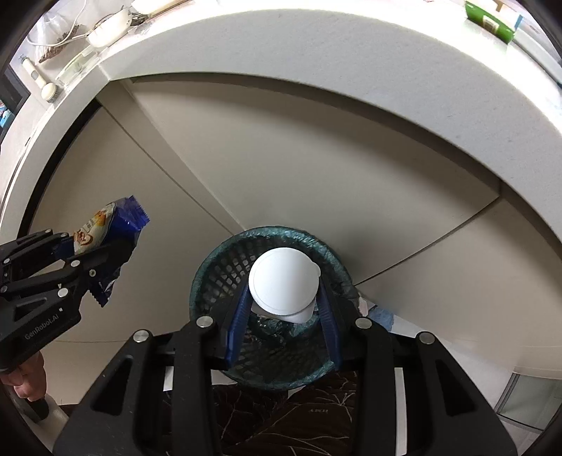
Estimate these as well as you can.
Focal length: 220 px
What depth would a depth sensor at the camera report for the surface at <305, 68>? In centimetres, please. approximately 6.9 cm
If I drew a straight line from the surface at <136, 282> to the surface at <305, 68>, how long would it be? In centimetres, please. approximately 54.6 cm
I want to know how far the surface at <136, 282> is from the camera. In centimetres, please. approximately 42.0 cm
